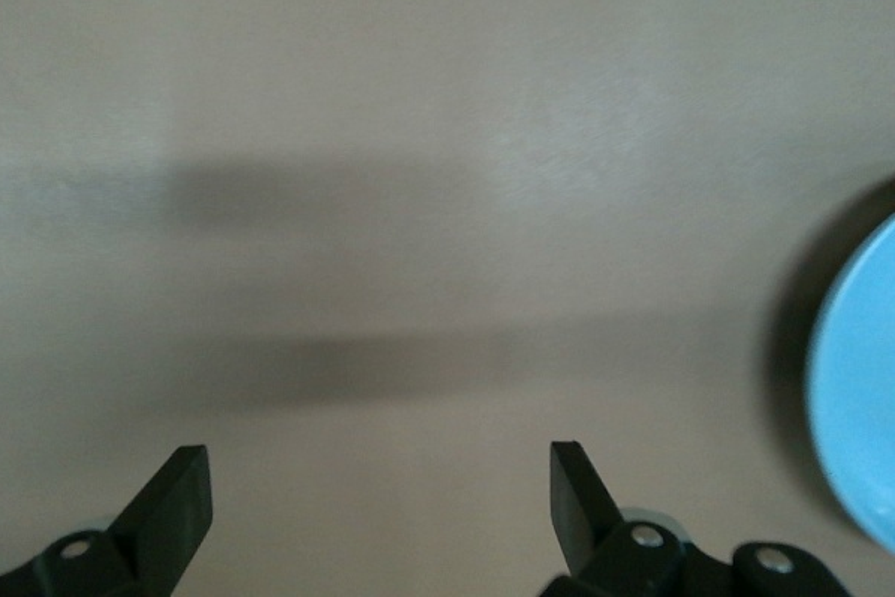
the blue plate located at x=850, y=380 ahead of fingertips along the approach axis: 100 mm.
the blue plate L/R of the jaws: Right.
